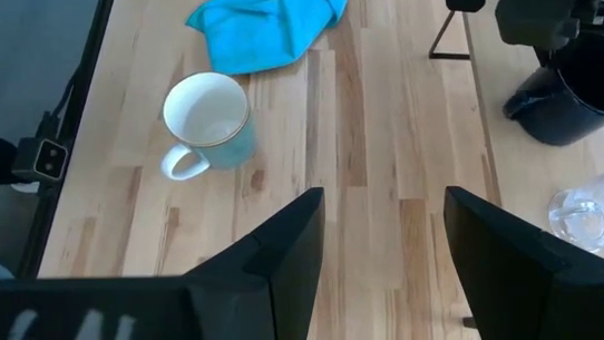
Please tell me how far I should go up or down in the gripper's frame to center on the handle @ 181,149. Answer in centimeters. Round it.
It's 10 centimeters down in the gripper's frame.

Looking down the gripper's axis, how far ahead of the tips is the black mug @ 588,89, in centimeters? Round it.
29 centimeters forward.

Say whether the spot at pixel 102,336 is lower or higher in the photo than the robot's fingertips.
The spot at pixel 102,336 is lower in the photo.

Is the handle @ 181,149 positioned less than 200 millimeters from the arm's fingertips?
No.

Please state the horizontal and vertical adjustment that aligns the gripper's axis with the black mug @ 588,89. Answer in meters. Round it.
You'd move 0.25 meters right and 0.03 meters down.

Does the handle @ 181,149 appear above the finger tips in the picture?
Yes.

